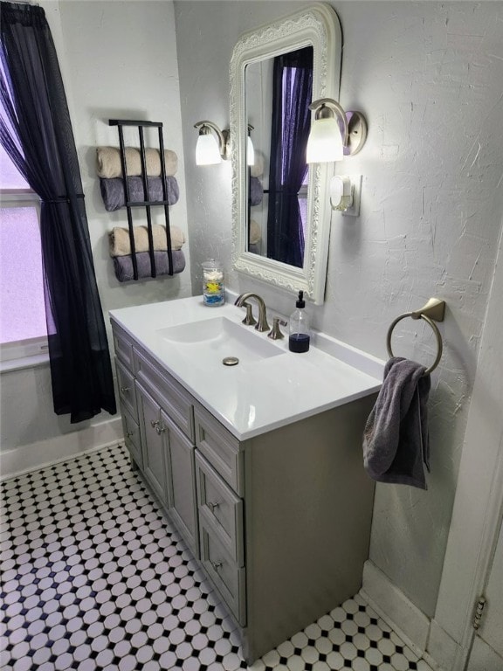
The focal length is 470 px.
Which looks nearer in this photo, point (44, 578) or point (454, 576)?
point (454, 576)

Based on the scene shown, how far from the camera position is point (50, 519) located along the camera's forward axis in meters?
2.02

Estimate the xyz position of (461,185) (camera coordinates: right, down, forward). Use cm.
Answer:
(49, -35, 109)

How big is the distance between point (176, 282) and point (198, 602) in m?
1.47

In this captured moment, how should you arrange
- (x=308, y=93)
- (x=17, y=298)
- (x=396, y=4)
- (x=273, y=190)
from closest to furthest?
(x=396, y=4), (x=308, y=93), (x=273, y=190), (x=17, y=298)

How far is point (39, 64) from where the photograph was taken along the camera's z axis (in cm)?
183

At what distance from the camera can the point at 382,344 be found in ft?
4.59

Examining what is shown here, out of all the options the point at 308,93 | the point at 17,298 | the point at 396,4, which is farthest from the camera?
the point at 17,298

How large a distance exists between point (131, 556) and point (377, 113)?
1.75 meters

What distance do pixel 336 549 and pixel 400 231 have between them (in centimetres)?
100

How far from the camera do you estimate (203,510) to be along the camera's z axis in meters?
1.49

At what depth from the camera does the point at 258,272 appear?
1862 millimetres

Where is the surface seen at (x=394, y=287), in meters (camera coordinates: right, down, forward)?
(0.40, -0.13, 1.32)

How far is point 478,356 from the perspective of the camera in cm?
112

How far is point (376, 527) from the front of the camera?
5.11 feet

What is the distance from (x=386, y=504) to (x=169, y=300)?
1.32 metres

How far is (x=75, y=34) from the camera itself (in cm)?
194

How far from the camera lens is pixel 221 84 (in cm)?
191

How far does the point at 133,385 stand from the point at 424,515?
3.94 feet

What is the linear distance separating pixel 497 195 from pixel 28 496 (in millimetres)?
2180

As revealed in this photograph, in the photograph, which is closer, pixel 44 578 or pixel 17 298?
pixel 44 578

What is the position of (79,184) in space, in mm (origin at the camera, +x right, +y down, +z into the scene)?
(-742, -652, 2043)
